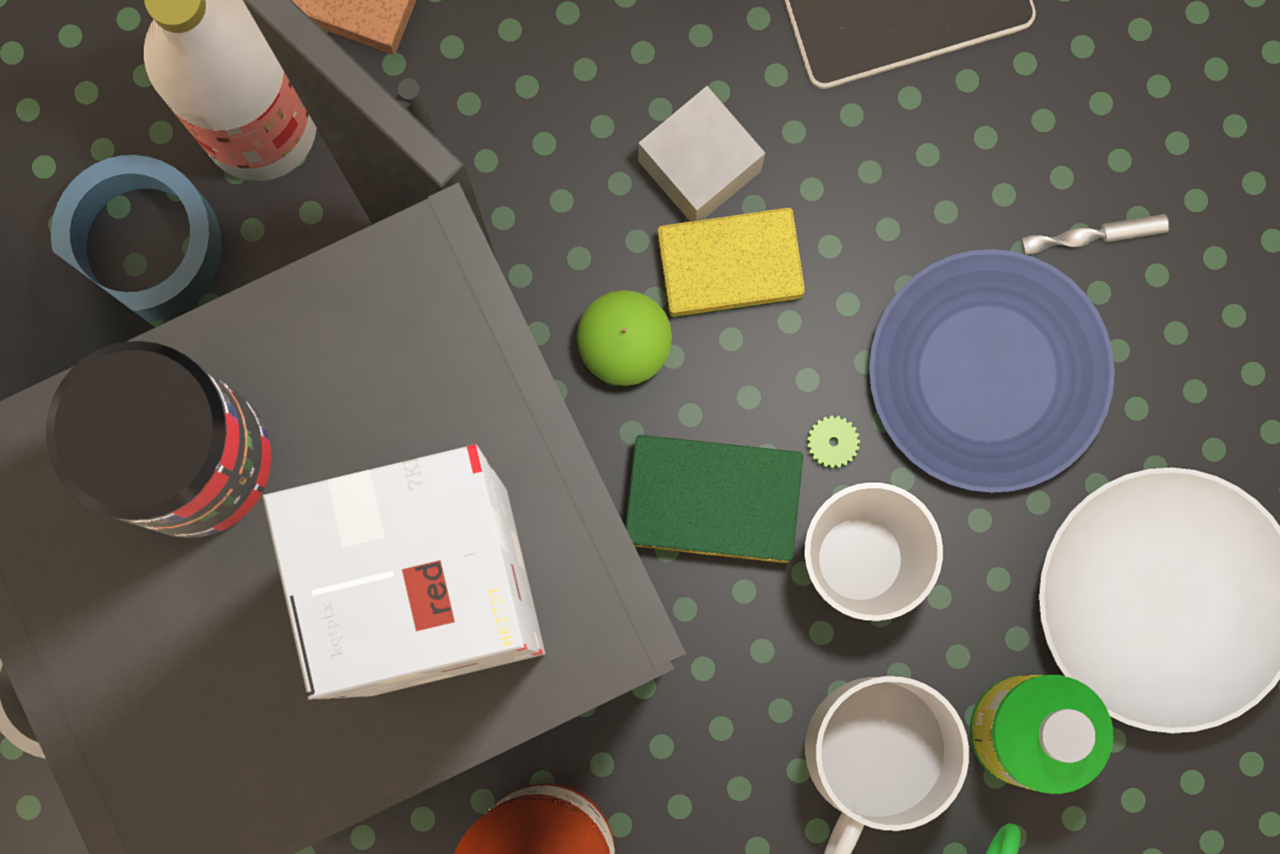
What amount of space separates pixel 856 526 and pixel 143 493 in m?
0.756

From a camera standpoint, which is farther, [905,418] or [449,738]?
[905,418]

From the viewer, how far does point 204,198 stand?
1.597 metres

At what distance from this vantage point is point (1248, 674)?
5.103 ft

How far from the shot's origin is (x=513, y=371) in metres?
1.030

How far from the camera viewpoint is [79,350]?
1331 millimetres

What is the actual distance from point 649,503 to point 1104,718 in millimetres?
312

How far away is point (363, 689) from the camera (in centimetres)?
86.8

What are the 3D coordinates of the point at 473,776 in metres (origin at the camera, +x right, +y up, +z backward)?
(-0.106, -0.222, -1.574)

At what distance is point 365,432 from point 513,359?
68 mm

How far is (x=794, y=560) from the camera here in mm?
1589

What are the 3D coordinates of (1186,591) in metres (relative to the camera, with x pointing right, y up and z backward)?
(0.349, -0.105, -1.583)

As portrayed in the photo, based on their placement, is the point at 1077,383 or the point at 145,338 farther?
the point at 1077,383

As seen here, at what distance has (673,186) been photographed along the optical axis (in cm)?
156.6

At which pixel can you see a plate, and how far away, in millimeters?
[992, 370], 1597 millimeters

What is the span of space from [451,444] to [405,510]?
0.202 metres

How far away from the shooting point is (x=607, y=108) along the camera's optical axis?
1619 mm
